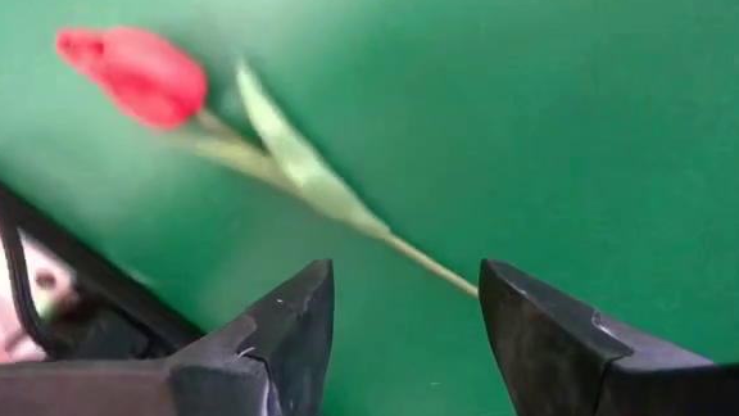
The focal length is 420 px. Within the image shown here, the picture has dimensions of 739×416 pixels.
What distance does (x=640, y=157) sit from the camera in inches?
8.16

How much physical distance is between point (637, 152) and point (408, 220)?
0.389ft

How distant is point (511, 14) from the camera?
0.578 ft

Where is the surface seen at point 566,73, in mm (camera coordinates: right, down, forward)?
(89, -61, 188)

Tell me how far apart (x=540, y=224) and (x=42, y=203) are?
25.7 cm

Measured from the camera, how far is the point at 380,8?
174 millimetres

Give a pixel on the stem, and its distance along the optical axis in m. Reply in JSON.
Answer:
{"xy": [431, 266], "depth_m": 0.231}

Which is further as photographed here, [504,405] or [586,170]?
[504,405]

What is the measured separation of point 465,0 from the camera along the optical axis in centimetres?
17.3

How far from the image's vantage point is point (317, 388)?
8.6 cm

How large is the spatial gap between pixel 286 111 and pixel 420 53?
65 mm

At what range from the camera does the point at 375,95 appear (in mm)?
189

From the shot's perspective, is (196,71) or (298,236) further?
(298,236)

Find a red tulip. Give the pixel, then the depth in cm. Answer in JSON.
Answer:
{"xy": [134, 76], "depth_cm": 15.4}

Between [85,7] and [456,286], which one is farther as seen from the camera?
[456,286]

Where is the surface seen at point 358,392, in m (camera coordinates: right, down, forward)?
(-0.007, 0.123, 0.276)

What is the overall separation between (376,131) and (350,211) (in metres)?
0.043

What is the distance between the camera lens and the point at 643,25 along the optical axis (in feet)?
0.588

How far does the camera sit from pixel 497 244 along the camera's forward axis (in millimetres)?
228
